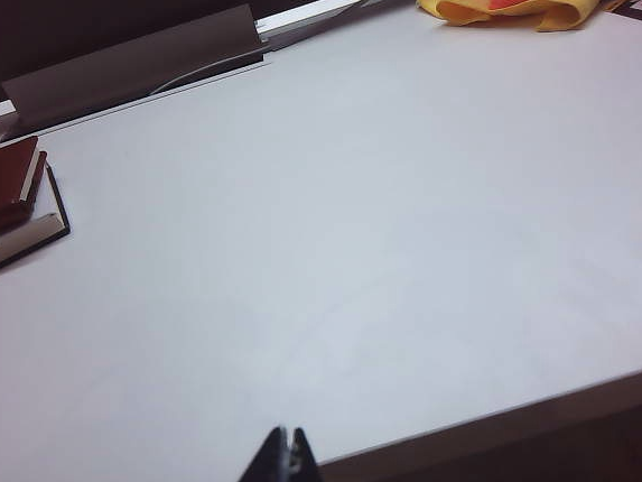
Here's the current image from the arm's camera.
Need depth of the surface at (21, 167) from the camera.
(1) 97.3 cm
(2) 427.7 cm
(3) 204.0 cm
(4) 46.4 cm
4
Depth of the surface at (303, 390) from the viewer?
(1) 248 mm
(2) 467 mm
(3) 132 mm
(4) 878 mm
1
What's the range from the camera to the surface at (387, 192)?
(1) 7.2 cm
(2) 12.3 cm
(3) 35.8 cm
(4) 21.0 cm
3
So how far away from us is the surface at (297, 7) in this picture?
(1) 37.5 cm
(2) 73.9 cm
2
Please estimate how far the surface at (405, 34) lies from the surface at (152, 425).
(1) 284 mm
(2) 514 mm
2
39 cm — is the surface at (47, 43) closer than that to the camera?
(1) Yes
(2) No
2
